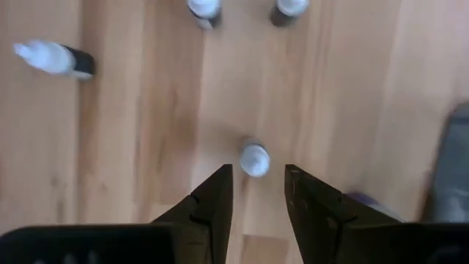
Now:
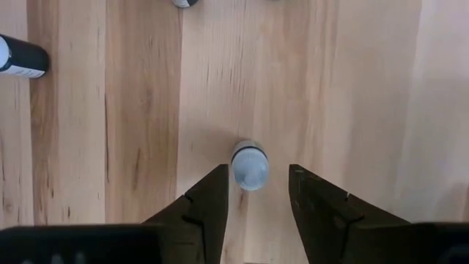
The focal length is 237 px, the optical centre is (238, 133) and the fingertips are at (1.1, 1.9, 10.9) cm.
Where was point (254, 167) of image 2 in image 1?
[257, 159]
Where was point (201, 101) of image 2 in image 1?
[216, 103]
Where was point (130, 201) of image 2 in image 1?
[155, 180]
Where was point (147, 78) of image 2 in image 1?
[174, 83]
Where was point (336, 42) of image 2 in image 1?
[327, 65]
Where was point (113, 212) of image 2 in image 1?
[141, 189]
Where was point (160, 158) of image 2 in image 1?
[181, 148]
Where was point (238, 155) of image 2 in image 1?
[245, 149]
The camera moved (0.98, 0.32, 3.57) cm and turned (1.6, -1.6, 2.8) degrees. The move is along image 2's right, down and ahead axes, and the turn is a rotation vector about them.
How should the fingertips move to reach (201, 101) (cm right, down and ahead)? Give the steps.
Match in image 1: (216, 103)
Lens distortion: small
Corrected for the turn = (216, 103) rotated by (-1.6, 1.6, -2.8) degrees = (221, 111)
Shift in x = 221 - 201 = 20 px
Pixels from centre = 221 - 238 = -17 px
Depth = (focal length * move right - pixels from centre * move ahead) / shift = (237 * 0.98 - (-17) * 3.57) / 20 = (232.26 - (-60.69)) / 20 = 292.95 / 20 = 14.6 cm
Right of the camera = (x - centre x) * depth / focal length = (201 - 238) * 14.6 / 237 = -2.3 cm
Down from the camera = (y - centre y) * depth / focal length = (101 - 133) * 14.6 / 237 = -2.0 cm
Offset = (right, down, depth) - fingertips = (-2.3, -2.0, 14.6) - (1.1, 1.9, 10.9) = (-3.4, -3.9, 3.7) cm
Between the fingers? no
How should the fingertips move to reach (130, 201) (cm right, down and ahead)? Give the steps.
Match in image 1: (155, 180)
Lens distortion: small
Corrected for the turn = (155, 180) rotated by (-1.6, 1.6, -2.8) degrees = (164, 190)
Shift in x = 164 - 130 = 34 px
Pixels from centre = 164 - 238 = -74 px
Depth = (focal length * move right - pixels from centre * move ahead) / shift = (237 * 0.98 - (-74) * 3.57) / 34 = (232.26 - (-264.18)) / 34 = 496.44 / 34 = 14.6 cm
Right of the camera = (x - centre x) * depth / focal length = (130 - 238) * 14.6 / 237 = -6.7 cm
Down from the camera = (y - centre y) * depth / focal length = (201 - 133) * 14.6 / 237 = 4.2 cm
Offset = (right, down, depth) - fingertips = (-6.7, 4.2, 14.6) - (1.1, 1.9, 10.9) = (-7.8, 2.3, 3.7) cm
Between the fingers? no
